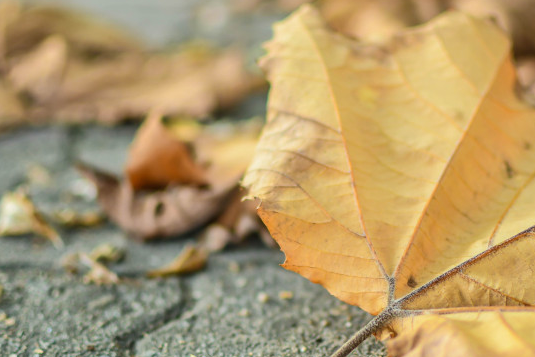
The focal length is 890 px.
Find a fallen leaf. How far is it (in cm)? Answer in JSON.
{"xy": [131, 83], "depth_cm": 44.9}
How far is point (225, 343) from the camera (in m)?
0.29
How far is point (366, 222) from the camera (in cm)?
26.5
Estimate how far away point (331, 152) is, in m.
0.27
